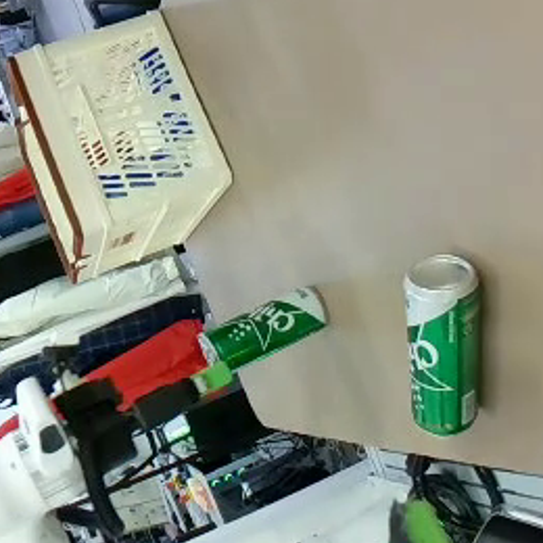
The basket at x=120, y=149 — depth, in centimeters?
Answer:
about 88.0 centimeters
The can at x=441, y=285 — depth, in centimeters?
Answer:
about 51.8 centimeters
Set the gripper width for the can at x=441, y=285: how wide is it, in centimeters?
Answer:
about 5.0 centimeters
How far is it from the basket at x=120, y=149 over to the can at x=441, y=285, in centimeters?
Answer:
about 48.4 centimeters
